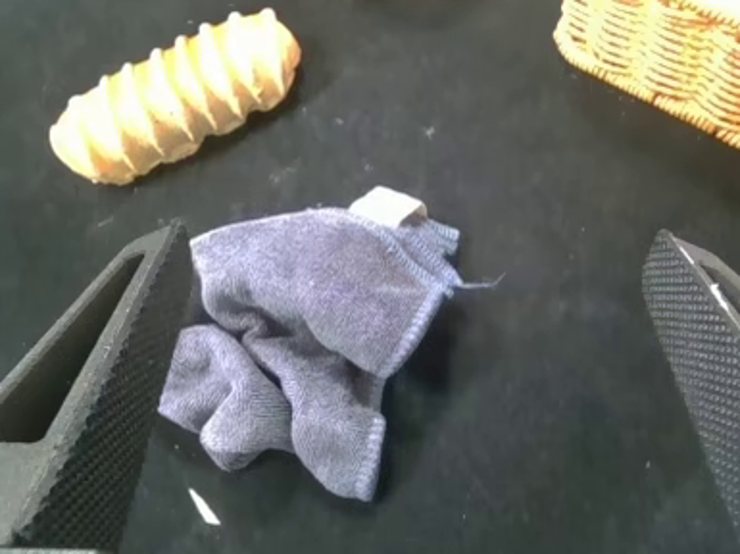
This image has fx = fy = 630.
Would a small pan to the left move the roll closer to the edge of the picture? no
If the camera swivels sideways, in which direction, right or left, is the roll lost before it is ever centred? right
